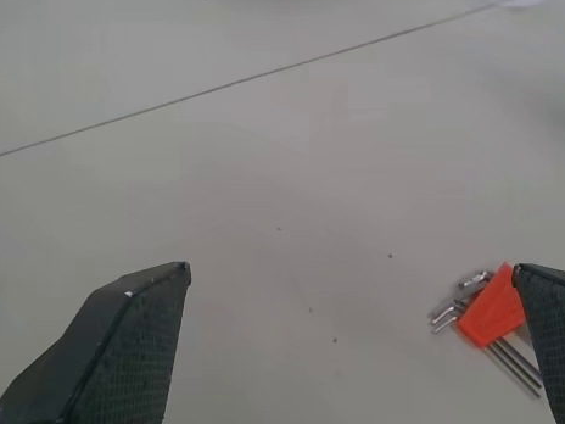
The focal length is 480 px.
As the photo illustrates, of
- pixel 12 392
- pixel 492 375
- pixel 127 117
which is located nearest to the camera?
pixel 12 392

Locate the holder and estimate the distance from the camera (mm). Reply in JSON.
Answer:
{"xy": [488, 313], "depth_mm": 202}

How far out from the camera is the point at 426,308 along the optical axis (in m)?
0.205

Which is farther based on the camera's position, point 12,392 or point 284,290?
point 284,290

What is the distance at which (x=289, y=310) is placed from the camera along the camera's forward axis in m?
0.189

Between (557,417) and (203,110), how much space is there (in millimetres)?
239

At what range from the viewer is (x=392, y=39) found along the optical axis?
40.3cm

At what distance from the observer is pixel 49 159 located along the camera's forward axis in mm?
229

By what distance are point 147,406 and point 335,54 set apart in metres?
0.331

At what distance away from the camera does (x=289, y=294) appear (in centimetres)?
19.5

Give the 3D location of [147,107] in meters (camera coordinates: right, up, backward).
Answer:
(-0.073, 0.057, -0.272)

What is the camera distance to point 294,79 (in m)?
0.322

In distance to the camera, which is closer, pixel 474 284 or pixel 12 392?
pixel 12 392

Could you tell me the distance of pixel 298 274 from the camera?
204mm

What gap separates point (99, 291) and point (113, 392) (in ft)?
0.061

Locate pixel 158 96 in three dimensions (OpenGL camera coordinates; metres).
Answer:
(-0.070, 0.065, -0.282)

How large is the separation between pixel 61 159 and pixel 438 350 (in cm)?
18.9

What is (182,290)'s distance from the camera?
9.7cm
